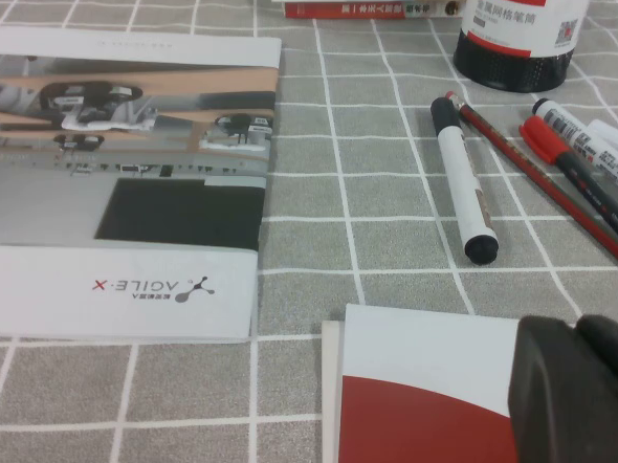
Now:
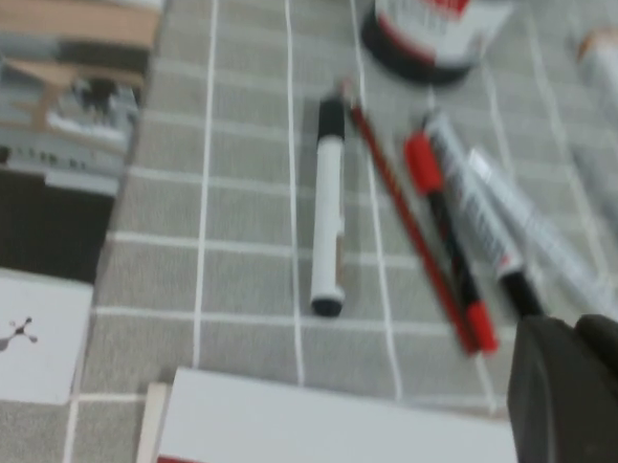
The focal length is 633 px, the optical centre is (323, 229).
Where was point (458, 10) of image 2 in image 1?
[541, 0]
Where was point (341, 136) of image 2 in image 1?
[459, 127]
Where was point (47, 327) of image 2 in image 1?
[222, 282]
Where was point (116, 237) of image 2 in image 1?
[270, 220]
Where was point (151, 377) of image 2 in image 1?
[322, 319]
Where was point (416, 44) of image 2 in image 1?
[510, 48]
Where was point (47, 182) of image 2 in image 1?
[206, 184]
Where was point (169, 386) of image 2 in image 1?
[341, 321]
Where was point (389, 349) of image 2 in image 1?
[557, 284]
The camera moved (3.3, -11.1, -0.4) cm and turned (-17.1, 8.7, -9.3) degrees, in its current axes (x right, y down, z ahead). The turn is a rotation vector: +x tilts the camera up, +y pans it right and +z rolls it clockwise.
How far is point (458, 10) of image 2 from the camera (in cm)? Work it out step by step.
Match in image 1: (541, 0)
Lens distortion: small
Without the rotation = (541, 0) rotated by (17.1, -8.7, 9.3) degrees = (517, -190)
Parallax in y = -190 - 10 = -200 px
Pixels from centre = -190 - 229 = -419 px
Depth = (focal length · move down - pixels from centre · move ahead) / parallax = (633 · (-11.1) - (-419) · (-0.4)) / (-200) = (-7026.3 - 167.6) / (-200) = -7193.9 / (-200) = 36.0 cm
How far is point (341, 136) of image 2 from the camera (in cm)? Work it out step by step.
Match in image 1: (459, 127)
Lens distortion: small
Without the rotation = (459, 127) rotated by (17.1, -8.7, 9.3) degrees = (400, -59)
Parallax in y = -59 - 136 = -195 px
Pixels from centre = -59 - 229 = -288 px
Depth = (focal length · move down - pixels from centre · move ahead) / parallax = (633 · (-11.1) - (-288) · (-0.4)) / (-195) = (-7026.3 - 115.2) / (-195) = -7141.5 / (-195) = 36.6 cm
